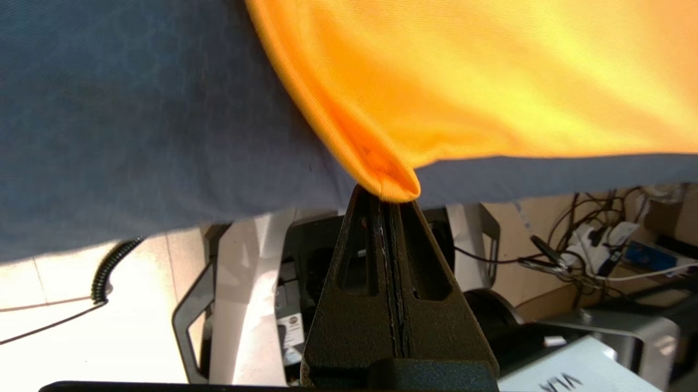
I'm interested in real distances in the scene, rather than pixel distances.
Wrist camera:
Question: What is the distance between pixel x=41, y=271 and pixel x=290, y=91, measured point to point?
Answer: I'd say 71.6 centimeters.

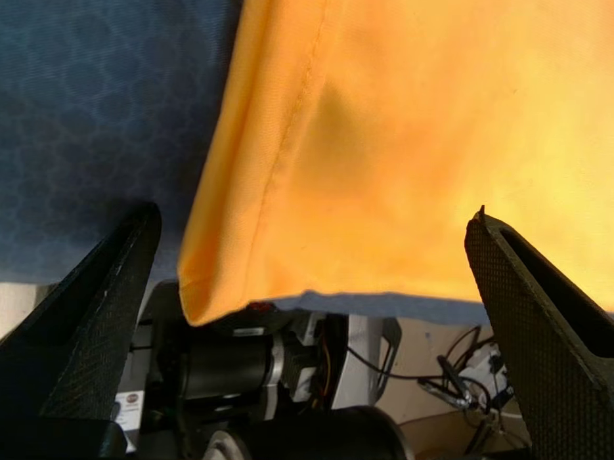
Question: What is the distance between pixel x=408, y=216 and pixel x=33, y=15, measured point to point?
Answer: I'd say 11.1 centimeters.

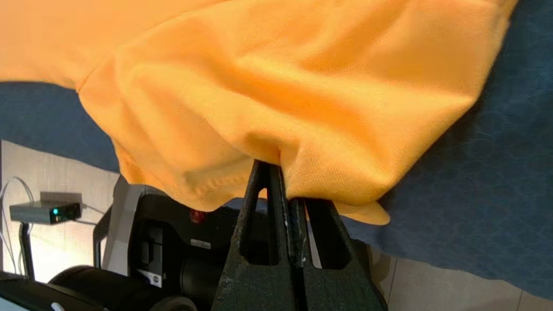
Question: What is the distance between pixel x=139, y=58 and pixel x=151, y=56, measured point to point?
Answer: I'd say 0.7 centimeters.

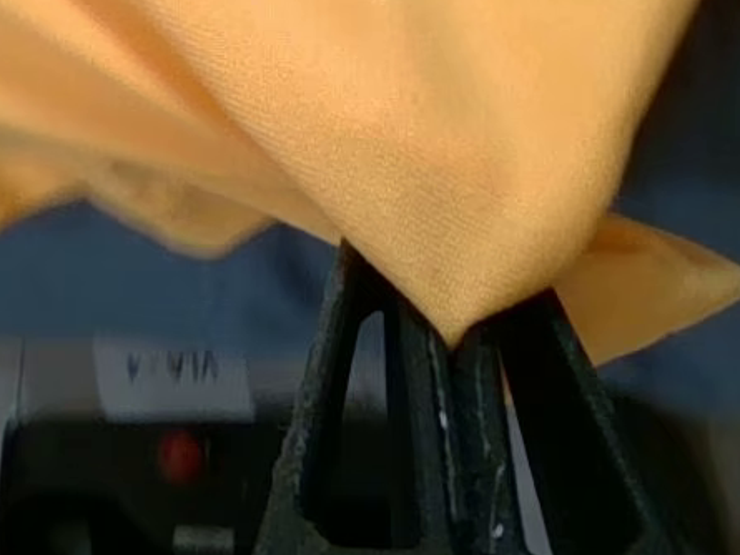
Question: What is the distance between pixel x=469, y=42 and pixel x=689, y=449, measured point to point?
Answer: I'd say 66.5 centimeters.

